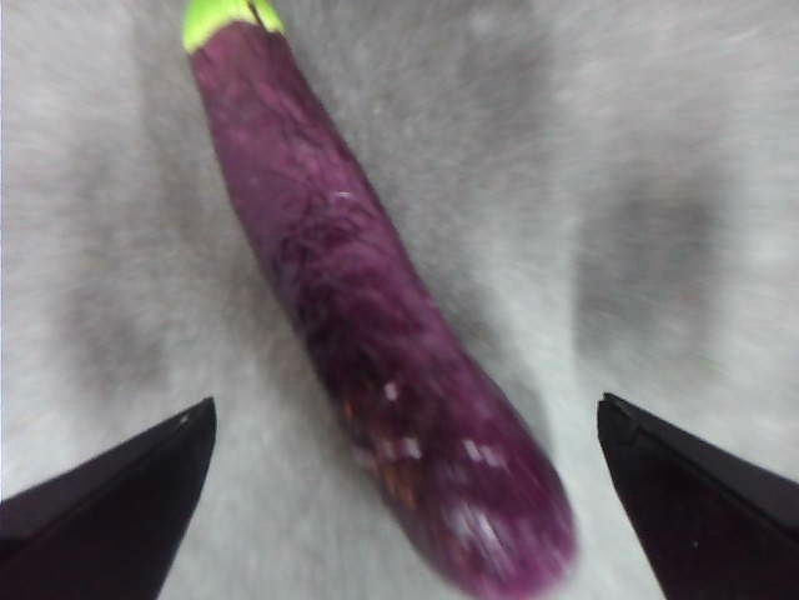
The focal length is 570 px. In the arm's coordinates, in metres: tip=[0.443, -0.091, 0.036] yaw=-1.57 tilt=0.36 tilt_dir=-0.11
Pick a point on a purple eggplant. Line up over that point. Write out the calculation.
Purple eggplant: pixel (373, 311)
Spot straight below the gripper: (408, 415)
Error right in the image ~ -0.008 m
Error up in the image ~ 0.025 m
Image right, in the arm's axes = (cos(yaw), sin(yaw)) = (cos(-1.57), sin(-1.57)) = (0.001, -1.000)
Image up, in the arm's axes = (-sin(yaw), cos(yaw)) = (1.000, 0.001)
Move = error right * image right + error up * image up = -0.008 * (0.001, -1.000) + 0.025 * (1.000, 0.001) = (0.025, 0.008) m
New position = tip + move = (0.443, -0.091) + (0.025, 0.008) = (0.468, -0.083) m
Distance to move = sqrt(0.025**2 + 0.008**2) = 0.026 m
Lined up before moving (within 0.02 m)? 0.026 >= 0.02, so no
